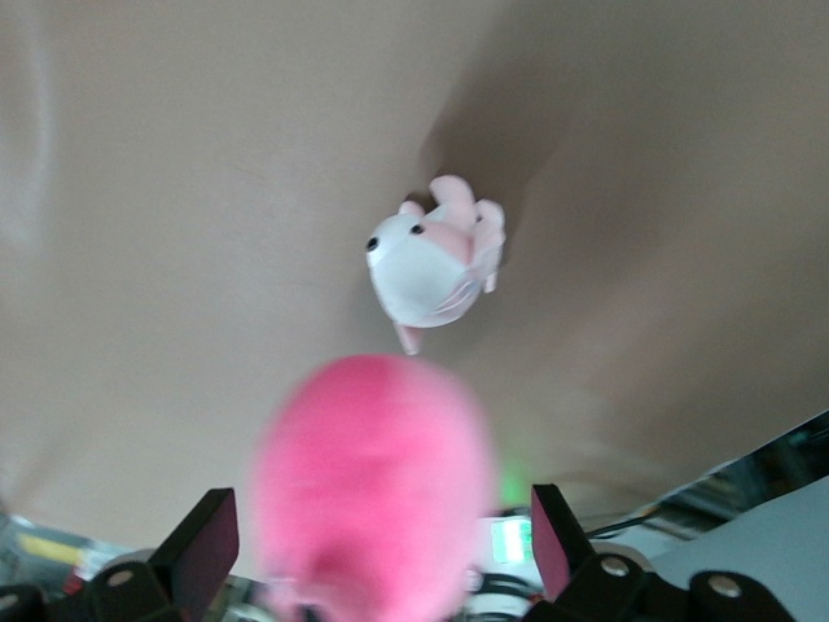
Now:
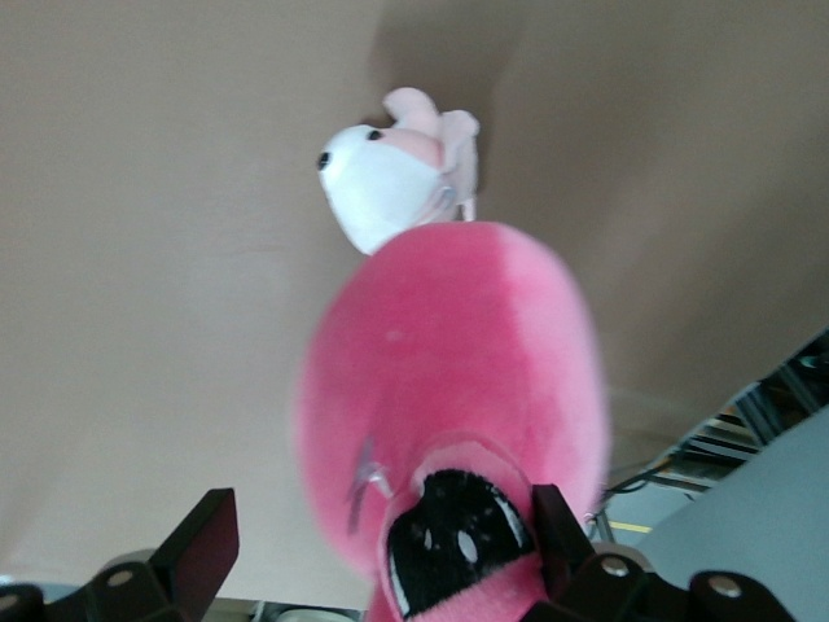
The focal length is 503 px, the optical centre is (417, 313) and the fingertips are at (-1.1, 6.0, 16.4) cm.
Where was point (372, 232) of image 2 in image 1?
[403, 308]
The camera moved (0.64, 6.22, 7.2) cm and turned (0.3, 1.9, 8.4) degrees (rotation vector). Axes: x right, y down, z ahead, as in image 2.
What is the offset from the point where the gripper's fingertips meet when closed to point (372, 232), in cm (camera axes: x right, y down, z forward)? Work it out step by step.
Same point in image 1: (403, 308)
Lens distortion: small
With the camera's turn undone = (403, 308) rotated by (-0.3, -1.9, -8.4) degrees = (386, 314)
Disparity in y = 314 − 232 = 82 px
Pixels from centre = 314 − 313 = 1 px
Depth = (focal length × move down − pixels from centre × move ahead) ÷ disparity = (503 × 6.22 − 1 × 7.2) ÷ 82 = (3128.66 − 7.2) ÷ 82 = 3121.46 ÷ 82 = 38.1 cm
Right of the camera = (x − centre x) × depth ÷ focal length = (372 − 417) × 38.1 ÷ 503 = -3.4 cm
Down from the camera = (y − centre y) × depth ÷ focal length = (232 − 313) × 38.1 ÷ 503 = -6.1 cm
Offset = (right, down, depth) − fingertips = (-3.4, -6.1, 38.1) − (-1.1, 6.0, 16.4) = (-2.3, -12.1, 21.7) cm
Between the fingers? no
